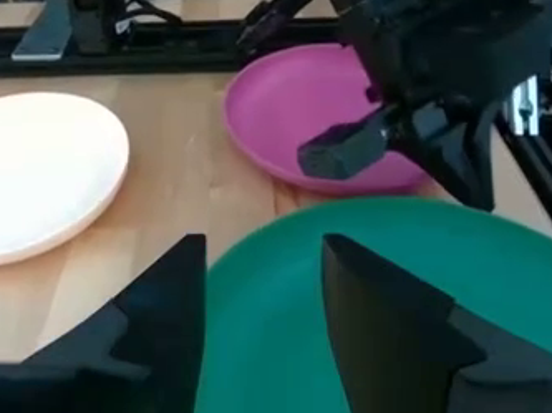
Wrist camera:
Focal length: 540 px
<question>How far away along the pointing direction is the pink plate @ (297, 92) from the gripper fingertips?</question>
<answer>37 cm</answer>
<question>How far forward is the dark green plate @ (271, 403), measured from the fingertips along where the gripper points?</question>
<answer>12 cm</answer>
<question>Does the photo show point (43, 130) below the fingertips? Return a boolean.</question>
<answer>false</answer>
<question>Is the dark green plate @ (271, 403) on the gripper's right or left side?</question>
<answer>right</answer>
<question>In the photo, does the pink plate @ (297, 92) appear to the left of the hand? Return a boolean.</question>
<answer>false</answer>
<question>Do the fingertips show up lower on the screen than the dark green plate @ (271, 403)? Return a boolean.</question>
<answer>false</answer>
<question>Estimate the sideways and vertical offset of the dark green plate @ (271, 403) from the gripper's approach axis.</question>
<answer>right: 2 cm and down: 15 cm</answer>
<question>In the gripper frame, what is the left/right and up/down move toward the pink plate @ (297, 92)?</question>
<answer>right: 6 cm and down: 5 cm</answer>
